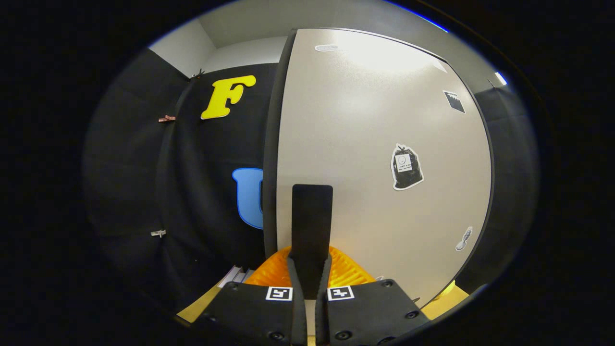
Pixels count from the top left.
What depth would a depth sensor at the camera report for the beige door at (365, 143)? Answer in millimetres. about 138mm
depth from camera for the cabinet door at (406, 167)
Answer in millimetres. about 133mm
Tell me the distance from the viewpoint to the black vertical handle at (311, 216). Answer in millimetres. about 110mm
